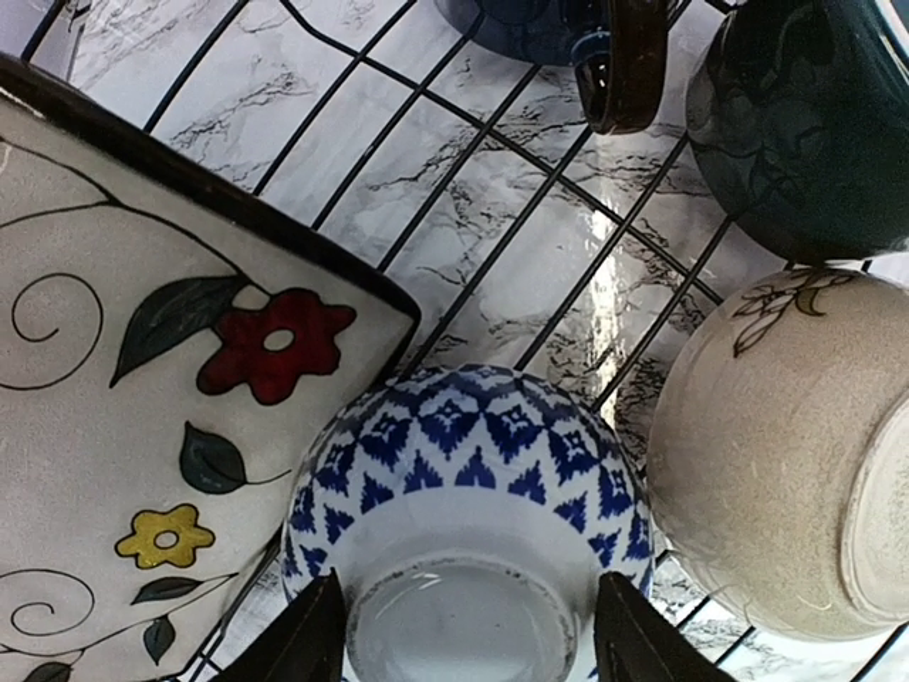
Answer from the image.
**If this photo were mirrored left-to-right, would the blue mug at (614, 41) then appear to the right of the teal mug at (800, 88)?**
yes

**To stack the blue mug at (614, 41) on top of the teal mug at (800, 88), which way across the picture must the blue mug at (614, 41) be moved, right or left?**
right

